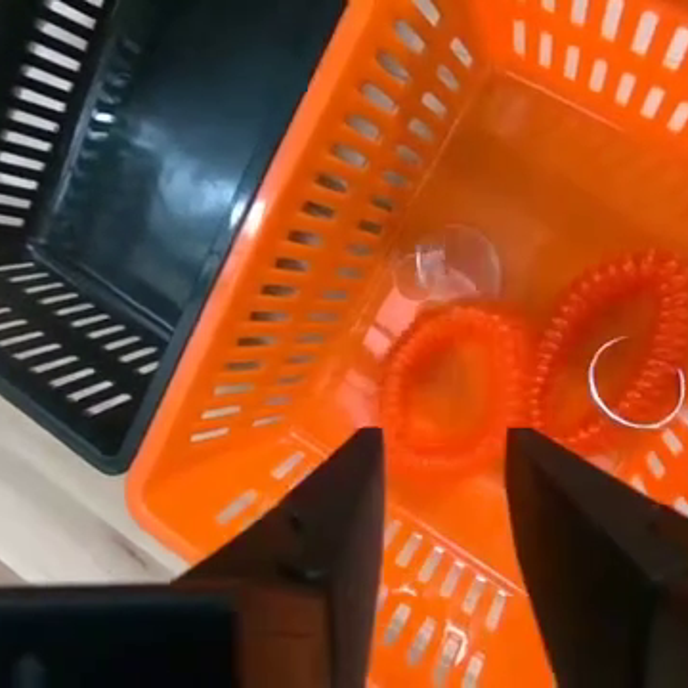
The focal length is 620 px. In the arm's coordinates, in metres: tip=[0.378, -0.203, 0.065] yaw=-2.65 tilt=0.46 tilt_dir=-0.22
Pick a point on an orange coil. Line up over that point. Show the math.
Orange coil: at (436, 450)
Where the gripper would land: (514, 402)
Offset right in the image ~ -0.021 m
Offset up in the image ~ -0.015 m
Image right, in the arm's axes = (cos(yaw), sin(yaw)) = (cos(-2.65), sin(-2.65)) = (-0.882, -0.472)
Image up, in the arm's axes = (-sin(yaw), cos(yaw)) = (0.472, -0.882)
Move = offset right * image right + offset up * image up = -0.021 * (-0.882, -0.472) + (-0.015) * (0.472, -0.882) = (0.011, 0.023) m
Goal = tip + move = (0.378, -0.203) + (0.011, 0.023) = (0.389, -0.180) m
Distance to move = sqrt(0.011**2 + 0.023**2) = 0.025 m
Lined up before the move (within 0.02 m)? 0.025 >= 0.02, so no
